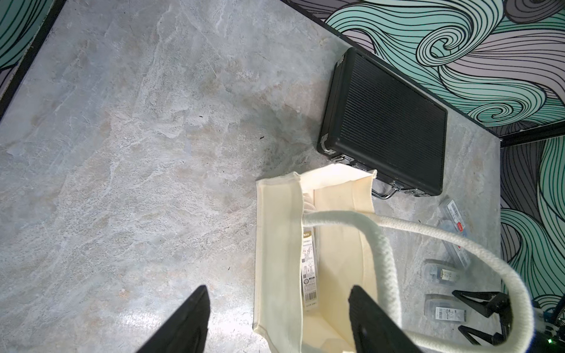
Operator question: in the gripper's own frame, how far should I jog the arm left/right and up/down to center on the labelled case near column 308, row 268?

5.0 cm to the right, 18.5 cm down

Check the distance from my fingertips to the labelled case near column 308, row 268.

25.6 cm

